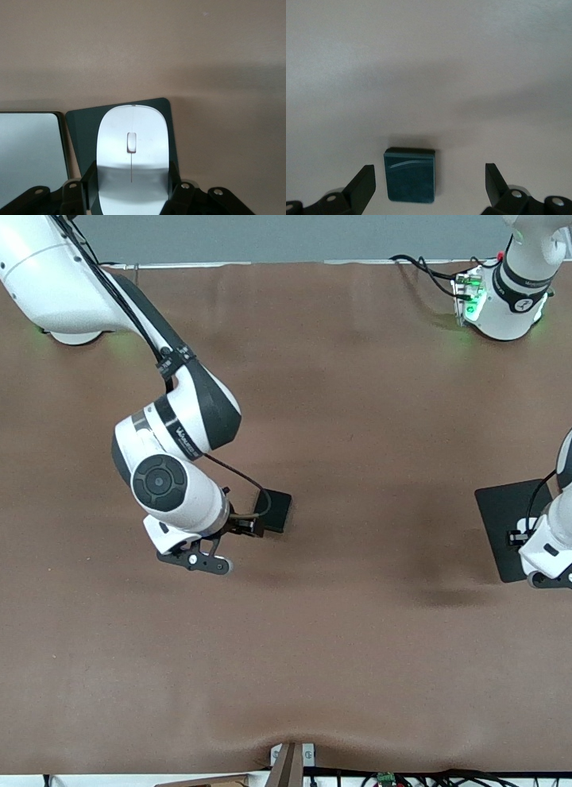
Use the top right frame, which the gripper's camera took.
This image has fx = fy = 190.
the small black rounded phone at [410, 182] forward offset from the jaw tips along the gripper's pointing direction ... 0.09 m
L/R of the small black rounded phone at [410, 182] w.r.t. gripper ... Left
